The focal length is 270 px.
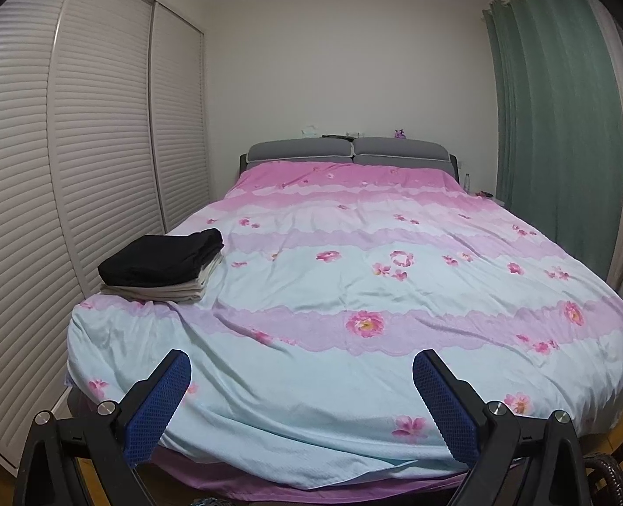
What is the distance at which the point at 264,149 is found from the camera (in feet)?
7.149

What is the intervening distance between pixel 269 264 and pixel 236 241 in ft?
0.643

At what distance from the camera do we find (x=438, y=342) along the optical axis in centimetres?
44.8

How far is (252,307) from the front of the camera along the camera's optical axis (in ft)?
1.831

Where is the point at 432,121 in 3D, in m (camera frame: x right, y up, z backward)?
(1.149, 1.273, -2.165)

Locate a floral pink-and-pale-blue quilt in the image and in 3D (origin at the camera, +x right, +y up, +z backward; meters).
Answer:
(327, 293), at (0.035, -0.089, -0.587)

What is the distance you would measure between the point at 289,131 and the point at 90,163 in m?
1.767

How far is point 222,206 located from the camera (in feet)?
4.257

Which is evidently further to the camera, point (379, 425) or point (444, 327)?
point (444, 327)

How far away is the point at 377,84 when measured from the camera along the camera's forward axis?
211.1 cm

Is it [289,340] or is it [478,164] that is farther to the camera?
[478,164]

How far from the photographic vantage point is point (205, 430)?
0.949 ft

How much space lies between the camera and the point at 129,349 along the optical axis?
411 millimetres

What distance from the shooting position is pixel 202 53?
6.510ft

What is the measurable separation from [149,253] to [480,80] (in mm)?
3019

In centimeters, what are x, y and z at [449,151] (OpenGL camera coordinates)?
(133.7, 100.5, -224.8)

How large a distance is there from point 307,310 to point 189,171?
204.9 cm

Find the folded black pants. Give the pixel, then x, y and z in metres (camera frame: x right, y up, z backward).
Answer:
(165, 258), at (-0.361, -0.008, -0.599)

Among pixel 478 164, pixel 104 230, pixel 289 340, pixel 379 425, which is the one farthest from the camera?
pixel 478 164
